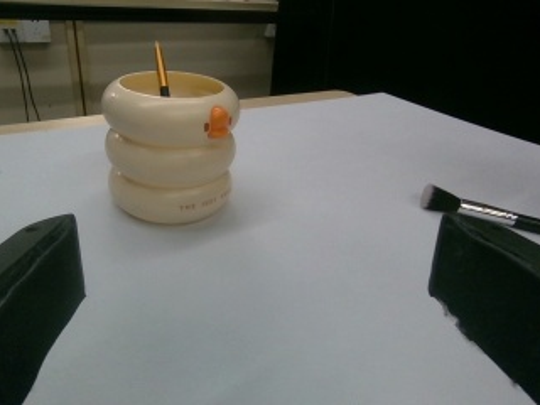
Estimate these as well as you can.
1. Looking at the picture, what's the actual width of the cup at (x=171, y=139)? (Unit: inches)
approx. 3.7 in
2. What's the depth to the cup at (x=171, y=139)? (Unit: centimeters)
approx. 24.6 cm
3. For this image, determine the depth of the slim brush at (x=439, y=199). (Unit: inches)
approx. 13.1 in
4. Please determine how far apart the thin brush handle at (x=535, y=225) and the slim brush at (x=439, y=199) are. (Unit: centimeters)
approx. 7.8 cm
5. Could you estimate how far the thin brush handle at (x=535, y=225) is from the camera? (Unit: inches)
approx. 12.4 in
